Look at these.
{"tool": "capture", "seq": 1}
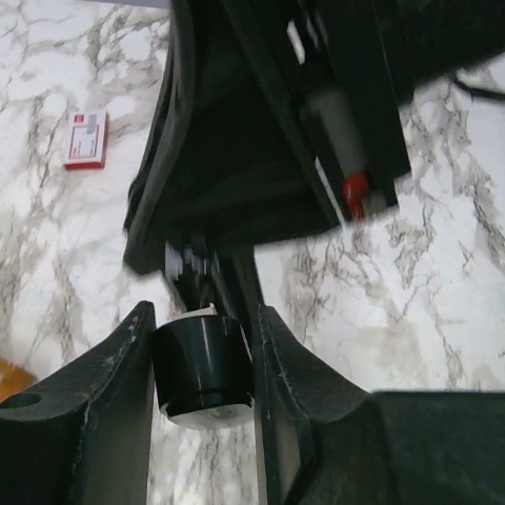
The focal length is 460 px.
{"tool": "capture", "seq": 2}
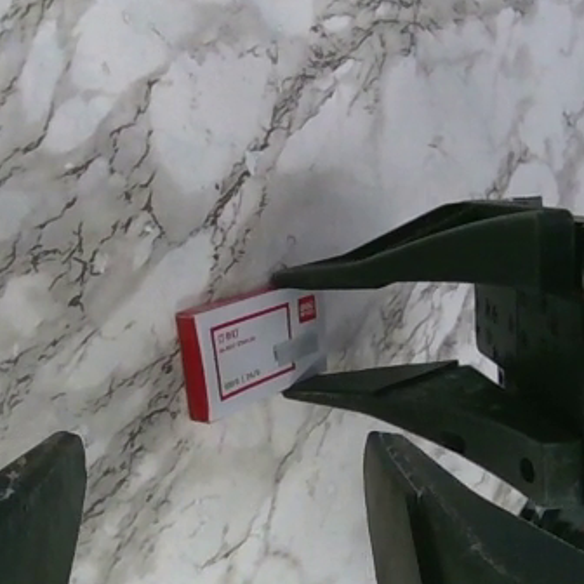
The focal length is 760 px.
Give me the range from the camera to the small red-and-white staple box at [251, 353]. 0.280 m
